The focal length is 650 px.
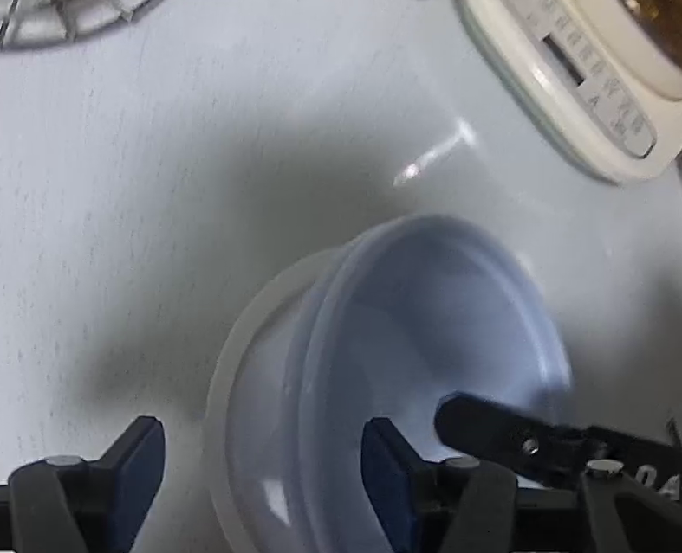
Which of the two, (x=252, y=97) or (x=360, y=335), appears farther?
(x=252, y=97)

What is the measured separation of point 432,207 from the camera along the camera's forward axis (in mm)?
291

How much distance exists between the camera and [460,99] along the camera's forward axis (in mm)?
323

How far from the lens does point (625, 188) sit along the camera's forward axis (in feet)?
1.228

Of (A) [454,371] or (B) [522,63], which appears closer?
(A) [454,371]

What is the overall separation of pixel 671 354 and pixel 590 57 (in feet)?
0.588

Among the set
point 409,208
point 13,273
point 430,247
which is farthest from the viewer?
point 409,208

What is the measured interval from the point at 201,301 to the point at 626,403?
0.234 meters

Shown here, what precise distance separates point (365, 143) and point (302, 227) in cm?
5.5

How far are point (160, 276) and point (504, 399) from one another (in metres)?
0.124

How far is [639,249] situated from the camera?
36.4cm

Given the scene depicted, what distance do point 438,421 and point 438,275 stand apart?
4.9 centimetres

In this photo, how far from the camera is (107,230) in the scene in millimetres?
216

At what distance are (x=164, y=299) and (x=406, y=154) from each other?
13.3 cm

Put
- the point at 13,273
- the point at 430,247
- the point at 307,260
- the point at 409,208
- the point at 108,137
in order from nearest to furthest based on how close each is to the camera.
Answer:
the point at 430,247 < the point at 13,273 < the point at 108,137 < the point at 307,260 < the point at 409,208

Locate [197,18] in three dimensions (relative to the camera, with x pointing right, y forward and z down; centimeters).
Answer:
(-6.0, 26.0, -11.2)

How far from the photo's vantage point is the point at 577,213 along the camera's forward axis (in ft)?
1.122

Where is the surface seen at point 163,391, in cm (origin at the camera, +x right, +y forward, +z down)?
(-5.9, 21.1, 3.9)

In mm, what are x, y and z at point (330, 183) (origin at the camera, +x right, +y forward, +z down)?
(-4, 267, -38)

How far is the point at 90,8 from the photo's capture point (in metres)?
0.236

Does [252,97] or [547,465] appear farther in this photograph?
[252,97]

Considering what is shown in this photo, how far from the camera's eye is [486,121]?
0.327 meters

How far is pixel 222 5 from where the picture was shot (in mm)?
269
